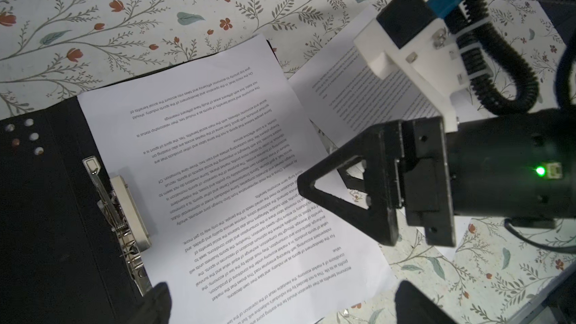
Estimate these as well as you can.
If I'm looking through this camera, how far away is the folder at <27, 225>? -> 21 cm
How far would the fingers have to move in a straight line to touch the metal clip at <115, 207>? -> 20 cm
The folder at <27, 225> — left of the gripper or not? -> Yes
